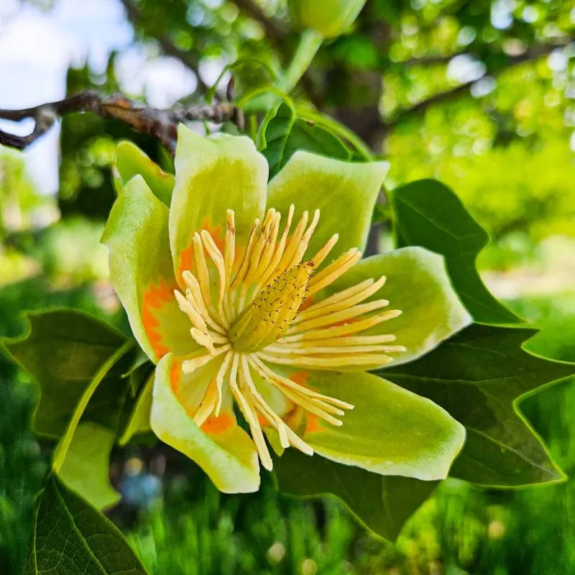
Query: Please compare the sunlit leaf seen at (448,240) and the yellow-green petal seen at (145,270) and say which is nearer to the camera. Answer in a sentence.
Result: The nearer to the camera, of the sunlit leaf seen at (448,240) and the yellow-green petal seen at (145,270), is the yellow-green petal.
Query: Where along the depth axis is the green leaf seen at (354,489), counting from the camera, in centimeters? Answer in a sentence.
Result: The distance from the camera to the green leaf seen at (354,489) is 17.8 cm.
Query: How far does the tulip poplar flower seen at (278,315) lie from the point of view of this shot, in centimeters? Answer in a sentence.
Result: Seen from the camera, the tulip poplar flower seen at (278,315) lies at a depth of 16.1 cm.
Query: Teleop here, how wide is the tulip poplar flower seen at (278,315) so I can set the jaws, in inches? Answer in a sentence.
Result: Measured across, the tulip poplar flower seen at (278,315) comes to 3.0 in.
